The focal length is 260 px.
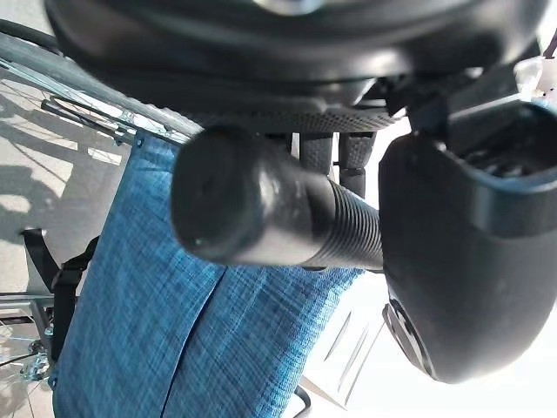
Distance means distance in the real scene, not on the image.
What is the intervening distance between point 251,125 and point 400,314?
0.071 meters

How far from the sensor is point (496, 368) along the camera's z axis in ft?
0.233

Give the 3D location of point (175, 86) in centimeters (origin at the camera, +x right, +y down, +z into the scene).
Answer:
(-2.2, -2.6, 5.1)

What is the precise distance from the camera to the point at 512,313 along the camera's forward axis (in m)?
0.061

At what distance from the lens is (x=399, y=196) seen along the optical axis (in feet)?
0.200

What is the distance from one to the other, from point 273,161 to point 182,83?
25mm

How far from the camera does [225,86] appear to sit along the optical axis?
0.163ft

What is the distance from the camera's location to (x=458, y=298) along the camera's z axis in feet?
0.197

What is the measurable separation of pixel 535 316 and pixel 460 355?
20 millimetres

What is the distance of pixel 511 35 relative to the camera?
47 mm

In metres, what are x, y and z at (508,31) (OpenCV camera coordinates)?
(0.038, -0.033, 0.046)

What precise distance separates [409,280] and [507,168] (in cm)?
3.4

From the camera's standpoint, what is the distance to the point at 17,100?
65.1 centimetres

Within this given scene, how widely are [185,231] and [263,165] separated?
2.7cm

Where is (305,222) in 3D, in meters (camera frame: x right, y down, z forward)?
(0.004, 0.001, 0.070)

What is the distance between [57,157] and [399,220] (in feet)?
3.308

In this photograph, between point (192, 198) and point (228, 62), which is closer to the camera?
point (228, 62)

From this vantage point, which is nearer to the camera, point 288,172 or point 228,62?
point 228,62

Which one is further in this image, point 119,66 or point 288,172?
point 288,172

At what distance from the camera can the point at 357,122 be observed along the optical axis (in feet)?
0.281

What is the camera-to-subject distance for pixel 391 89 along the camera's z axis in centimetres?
5.8
